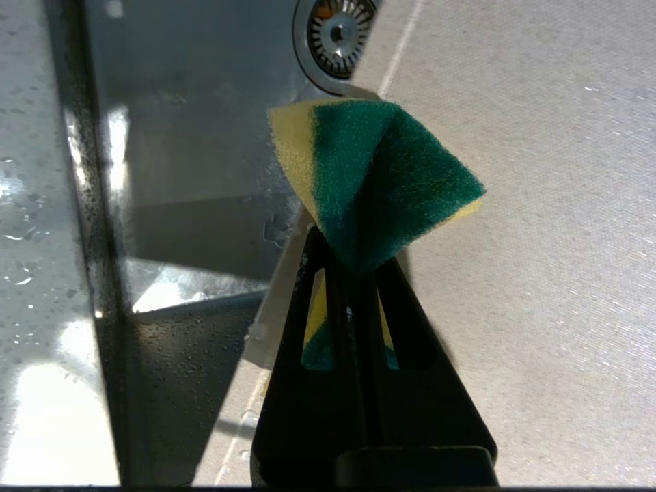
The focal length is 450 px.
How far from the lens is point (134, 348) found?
0.385m

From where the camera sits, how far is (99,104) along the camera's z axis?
37.1cm

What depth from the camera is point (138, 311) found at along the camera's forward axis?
40.1 centimetres

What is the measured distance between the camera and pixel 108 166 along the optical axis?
0.380m
